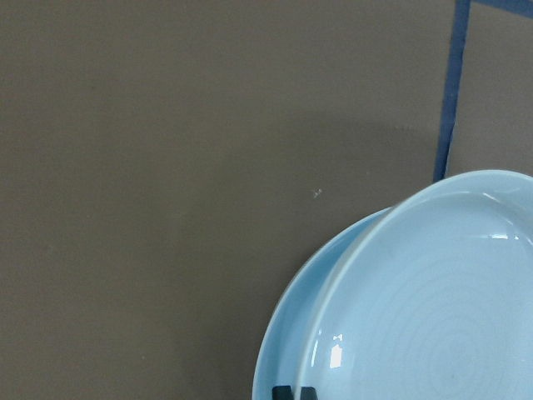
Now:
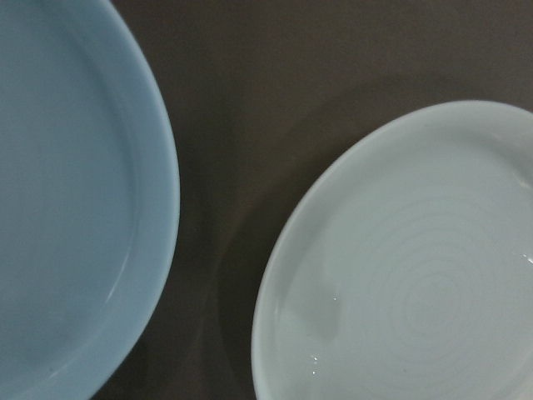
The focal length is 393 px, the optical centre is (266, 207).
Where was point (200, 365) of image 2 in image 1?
out of view
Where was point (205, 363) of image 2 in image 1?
out of view
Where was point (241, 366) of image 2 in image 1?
out of view
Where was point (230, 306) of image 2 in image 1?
out of view
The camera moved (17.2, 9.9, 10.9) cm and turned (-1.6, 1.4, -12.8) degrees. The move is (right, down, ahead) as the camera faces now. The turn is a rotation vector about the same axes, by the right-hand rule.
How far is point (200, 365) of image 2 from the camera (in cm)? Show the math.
Match in image 1: out of view, so can't triangulate
Depth by eye: about 15.5 cm
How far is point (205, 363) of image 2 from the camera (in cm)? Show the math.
Match in image 1: out of view, so can't triangulate
Depth by eye: about 15.6 cm
